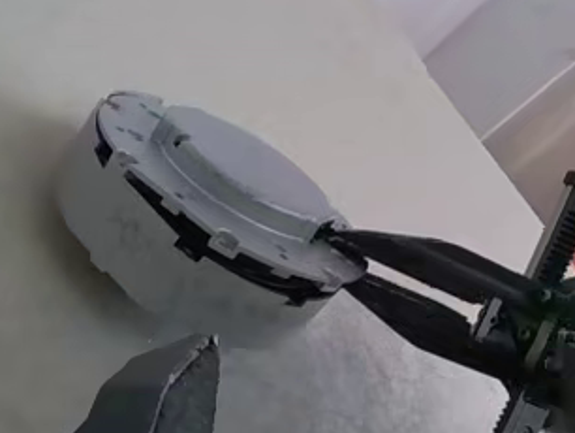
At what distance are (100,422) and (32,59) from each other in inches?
8.84

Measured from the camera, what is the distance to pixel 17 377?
0.18 metres

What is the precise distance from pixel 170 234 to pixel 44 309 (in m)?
0.04

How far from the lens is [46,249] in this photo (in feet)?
0.69

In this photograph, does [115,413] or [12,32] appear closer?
[115,413]

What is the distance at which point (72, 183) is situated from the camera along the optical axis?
21.3 cm

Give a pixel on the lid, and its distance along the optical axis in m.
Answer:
(239, 187), 0.217 m

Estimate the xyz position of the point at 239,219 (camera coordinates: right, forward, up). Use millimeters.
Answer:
(-14, 216, -1)

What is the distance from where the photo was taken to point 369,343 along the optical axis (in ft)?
1.00

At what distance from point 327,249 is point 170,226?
0.196 feet

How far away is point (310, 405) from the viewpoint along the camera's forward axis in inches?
9.87

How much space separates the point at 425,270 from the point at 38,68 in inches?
6.01

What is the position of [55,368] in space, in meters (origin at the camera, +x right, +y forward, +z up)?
(-0.059, 0.187, -0.039)

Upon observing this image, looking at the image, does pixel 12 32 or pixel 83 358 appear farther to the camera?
pixel 12 32

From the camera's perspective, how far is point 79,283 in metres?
0.21

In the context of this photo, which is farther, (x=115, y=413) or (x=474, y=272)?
(x=474, y=272)

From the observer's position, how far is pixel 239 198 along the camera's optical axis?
217 millimetres

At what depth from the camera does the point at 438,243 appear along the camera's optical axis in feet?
0.81
